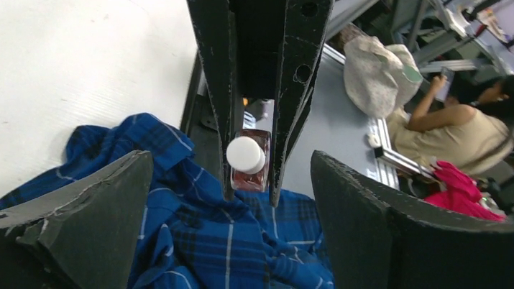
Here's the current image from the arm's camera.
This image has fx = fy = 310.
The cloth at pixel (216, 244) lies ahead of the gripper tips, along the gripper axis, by 0.027 m.
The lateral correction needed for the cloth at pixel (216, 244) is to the left.
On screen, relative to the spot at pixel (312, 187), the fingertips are higher.
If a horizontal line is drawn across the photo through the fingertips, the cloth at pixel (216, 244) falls below it.
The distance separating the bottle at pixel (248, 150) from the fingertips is 0.010 m.
